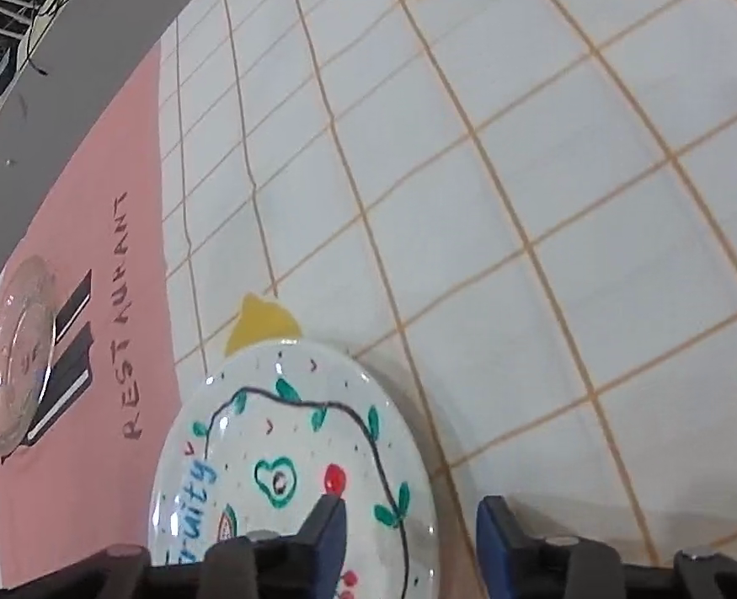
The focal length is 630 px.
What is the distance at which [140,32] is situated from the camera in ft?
4.378

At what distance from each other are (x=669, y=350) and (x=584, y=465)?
37 mm

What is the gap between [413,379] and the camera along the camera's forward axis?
19.5 centimetres

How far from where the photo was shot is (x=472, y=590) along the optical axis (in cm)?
16.1

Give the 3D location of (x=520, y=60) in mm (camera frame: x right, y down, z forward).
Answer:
(50, -82, 200)

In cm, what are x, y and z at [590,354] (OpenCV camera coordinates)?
(5.9, 1.4, 15.9)

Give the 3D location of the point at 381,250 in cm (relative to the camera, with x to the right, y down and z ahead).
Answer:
(0.4, -1.7, 21.8)

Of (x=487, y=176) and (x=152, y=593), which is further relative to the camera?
(x=487, y=176)

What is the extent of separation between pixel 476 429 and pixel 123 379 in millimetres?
213

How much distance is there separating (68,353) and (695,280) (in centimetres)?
36.2

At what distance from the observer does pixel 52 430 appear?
0.368 metres

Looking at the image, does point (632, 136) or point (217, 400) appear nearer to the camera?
point (632, 136)

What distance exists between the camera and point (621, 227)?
0.163 metres

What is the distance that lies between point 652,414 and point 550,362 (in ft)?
0.107

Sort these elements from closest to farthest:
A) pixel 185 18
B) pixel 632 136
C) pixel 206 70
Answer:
1. pixel 632 136
2. pixel 206 70
3. pixel 185 18

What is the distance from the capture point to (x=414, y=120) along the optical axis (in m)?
0.224

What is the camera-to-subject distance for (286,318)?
0.242m

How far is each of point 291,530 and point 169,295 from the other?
0.147m

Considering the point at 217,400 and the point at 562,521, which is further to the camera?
the point at 217,400

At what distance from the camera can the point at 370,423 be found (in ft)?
0.613

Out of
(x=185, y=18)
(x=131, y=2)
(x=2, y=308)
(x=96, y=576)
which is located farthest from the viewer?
(x=131, y=2)

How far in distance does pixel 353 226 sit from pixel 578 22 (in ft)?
0.355

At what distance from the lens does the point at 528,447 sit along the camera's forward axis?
0.163m
